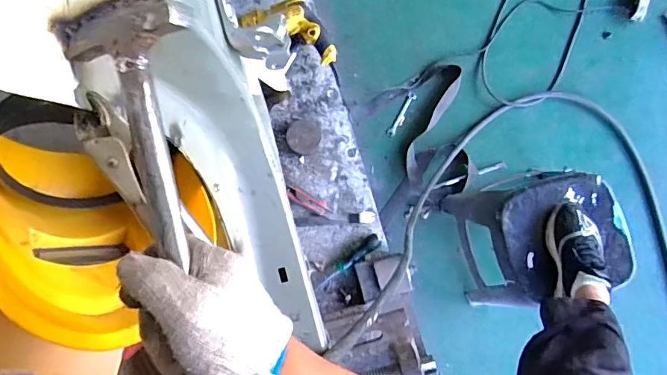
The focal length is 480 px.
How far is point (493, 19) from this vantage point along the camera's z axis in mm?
1655

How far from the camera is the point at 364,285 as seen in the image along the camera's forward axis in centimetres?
105.0

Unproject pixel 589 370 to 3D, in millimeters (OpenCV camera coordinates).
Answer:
(376, 269, 698)

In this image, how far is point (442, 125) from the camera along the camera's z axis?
1.635 metres

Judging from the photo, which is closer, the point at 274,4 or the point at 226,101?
the point at 226,101

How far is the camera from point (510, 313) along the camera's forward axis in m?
1.544

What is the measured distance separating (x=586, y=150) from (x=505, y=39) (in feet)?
1.541

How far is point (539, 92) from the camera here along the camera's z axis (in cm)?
164.2

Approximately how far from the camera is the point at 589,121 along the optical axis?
5.292ft

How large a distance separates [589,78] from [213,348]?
5.637ft

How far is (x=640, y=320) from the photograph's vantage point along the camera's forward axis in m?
1.582

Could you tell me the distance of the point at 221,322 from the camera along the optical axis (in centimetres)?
30.1

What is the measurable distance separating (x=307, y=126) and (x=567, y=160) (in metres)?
0.897

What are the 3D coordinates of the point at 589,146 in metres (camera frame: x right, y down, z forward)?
(0.869, -0.141, 1.616)

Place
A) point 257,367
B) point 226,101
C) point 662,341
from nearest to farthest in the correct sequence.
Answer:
point 257,367 → point 226,101 → point 662,341

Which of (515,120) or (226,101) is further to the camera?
(515,120)

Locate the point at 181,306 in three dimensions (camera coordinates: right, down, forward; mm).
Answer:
(-95, 75, 297)

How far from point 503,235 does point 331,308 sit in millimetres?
444

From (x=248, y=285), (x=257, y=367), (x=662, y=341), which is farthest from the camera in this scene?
(x=662, y=341)

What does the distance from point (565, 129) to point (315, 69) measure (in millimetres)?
939

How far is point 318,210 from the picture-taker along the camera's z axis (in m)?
1.104

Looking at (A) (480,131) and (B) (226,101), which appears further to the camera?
(A) (480,131)

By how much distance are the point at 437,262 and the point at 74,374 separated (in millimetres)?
1216
